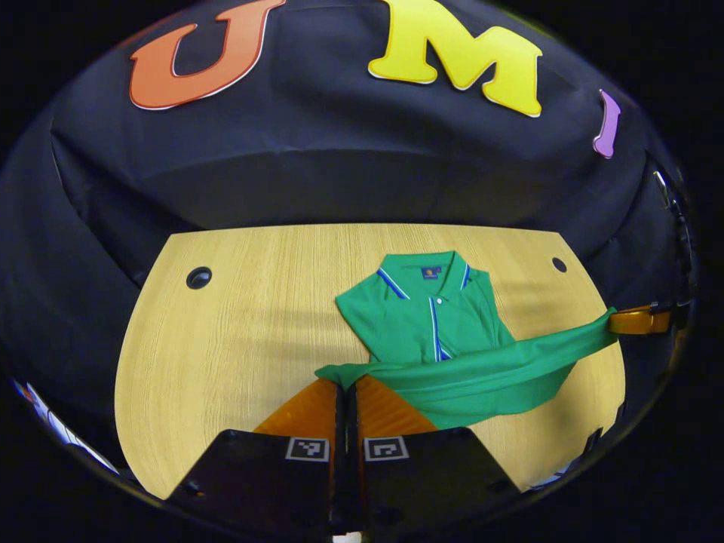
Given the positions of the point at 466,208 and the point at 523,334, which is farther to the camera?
the point at 466,208

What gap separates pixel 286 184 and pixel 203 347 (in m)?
0.351

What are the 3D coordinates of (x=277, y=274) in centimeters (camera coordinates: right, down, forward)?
(-14.8, 0.6, 40.3)

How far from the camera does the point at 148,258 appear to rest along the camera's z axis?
1.544 feet

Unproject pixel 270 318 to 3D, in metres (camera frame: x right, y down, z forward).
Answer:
(-0.142, 0.083, 0.348)

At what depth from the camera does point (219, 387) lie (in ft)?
0.868

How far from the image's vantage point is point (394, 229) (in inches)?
19.47

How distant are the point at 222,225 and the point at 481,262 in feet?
1.838

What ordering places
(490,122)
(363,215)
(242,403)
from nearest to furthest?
(242,403), (490,122), (363,215)

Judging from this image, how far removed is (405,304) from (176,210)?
51.5 cm

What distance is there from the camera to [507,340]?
1.078 feet

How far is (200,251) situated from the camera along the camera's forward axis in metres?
0.427

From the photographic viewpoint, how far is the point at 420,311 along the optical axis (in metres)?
0.362

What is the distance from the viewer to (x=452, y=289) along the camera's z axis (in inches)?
15.39

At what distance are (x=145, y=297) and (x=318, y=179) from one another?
0.444 meters

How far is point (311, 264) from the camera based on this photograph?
422mm

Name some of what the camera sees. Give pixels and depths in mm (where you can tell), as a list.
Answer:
- shirt (431, 320): 352 mm
- hem (494, 369)
- worktop (245, 332): 328 mm

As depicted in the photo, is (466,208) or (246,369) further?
(466,208)
